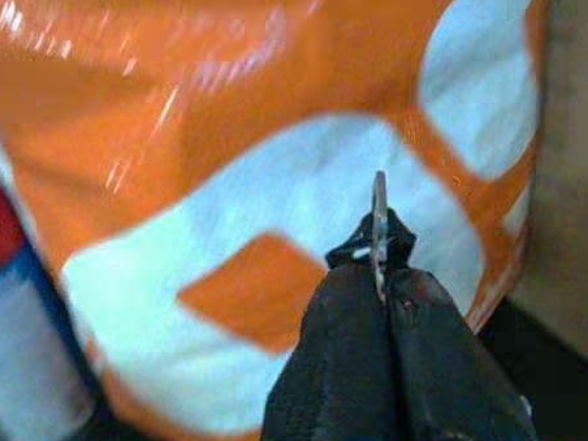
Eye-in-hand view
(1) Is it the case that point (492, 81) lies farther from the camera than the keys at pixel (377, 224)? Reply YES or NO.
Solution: YES
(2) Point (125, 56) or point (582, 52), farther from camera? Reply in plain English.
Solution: It's point (582, 52).
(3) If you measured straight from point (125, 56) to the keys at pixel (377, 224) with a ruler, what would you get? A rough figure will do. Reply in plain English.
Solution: That's roughly 14 centimetres.
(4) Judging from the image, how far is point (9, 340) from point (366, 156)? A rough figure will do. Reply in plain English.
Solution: About 24 centimetres, straight-line.
